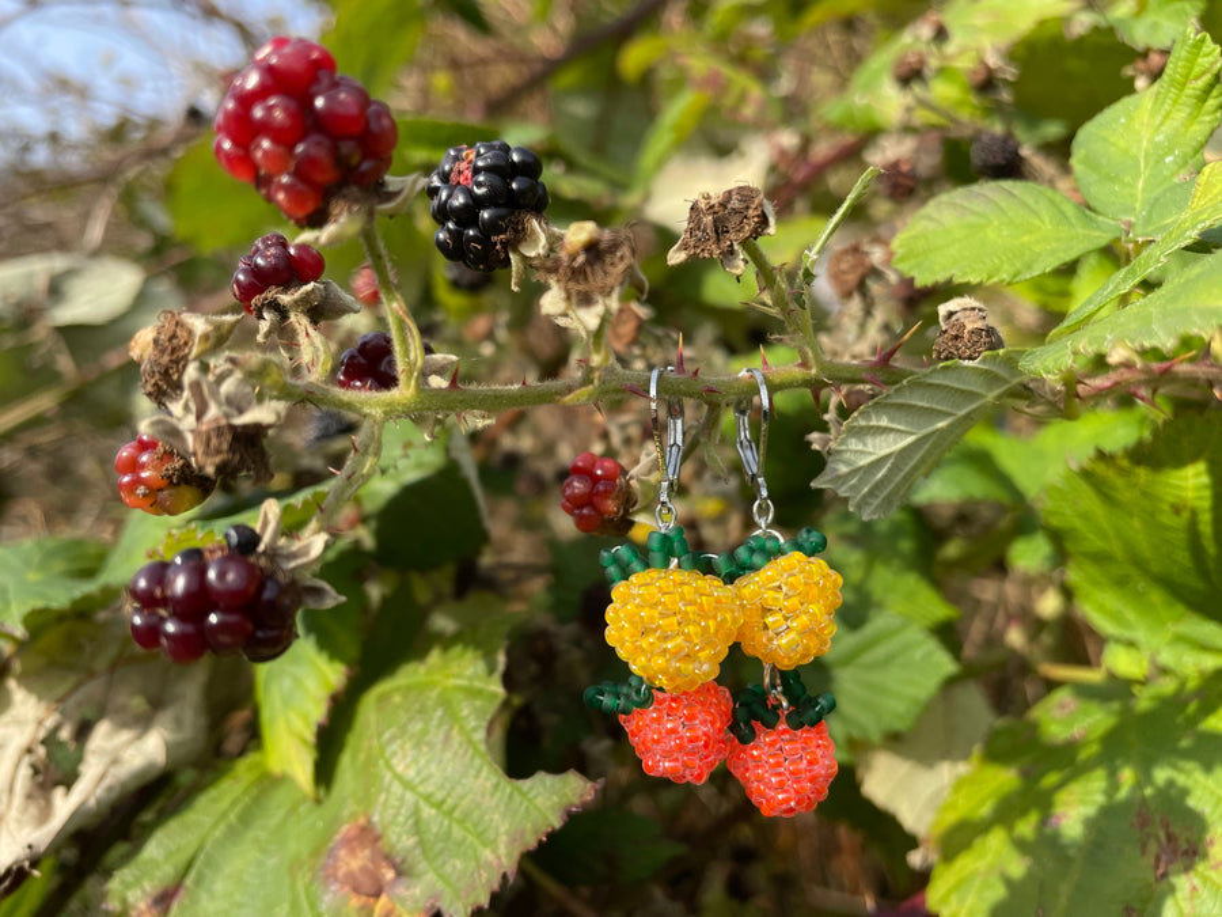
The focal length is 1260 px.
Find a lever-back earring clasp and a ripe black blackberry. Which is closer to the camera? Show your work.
Lever-back earring clasp: pixel (752, 451), depth ≈ 16.7 cm
Ripe black blackberry: pixel (215, 602), depth ≈ 13.7 cm
Depths: 13.7 < 16.7
Answer: ripe black blackberry
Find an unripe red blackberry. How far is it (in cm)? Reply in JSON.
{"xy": [302, 129], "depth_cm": 13.3}
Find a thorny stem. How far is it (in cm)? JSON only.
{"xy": [566, 387], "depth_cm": 15.2}
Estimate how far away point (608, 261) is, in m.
0.140
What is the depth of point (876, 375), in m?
0.167
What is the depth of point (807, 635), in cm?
14.7
